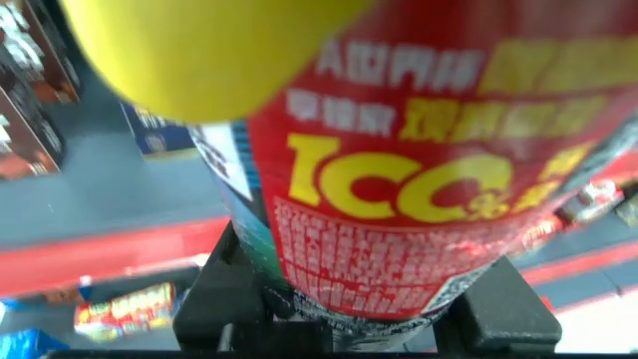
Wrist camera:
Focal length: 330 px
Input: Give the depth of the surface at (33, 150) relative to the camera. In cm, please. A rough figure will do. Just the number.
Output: 27
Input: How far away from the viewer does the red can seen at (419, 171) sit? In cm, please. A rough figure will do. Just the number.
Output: 4
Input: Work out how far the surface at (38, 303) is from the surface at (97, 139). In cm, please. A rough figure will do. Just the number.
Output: 44
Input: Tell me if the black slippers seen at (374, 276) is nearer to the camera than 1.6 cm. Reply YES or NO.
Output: Not in this picture
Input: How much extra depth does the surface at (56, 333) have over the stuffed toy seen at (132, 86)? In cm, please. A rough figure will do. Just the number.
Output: Not in view
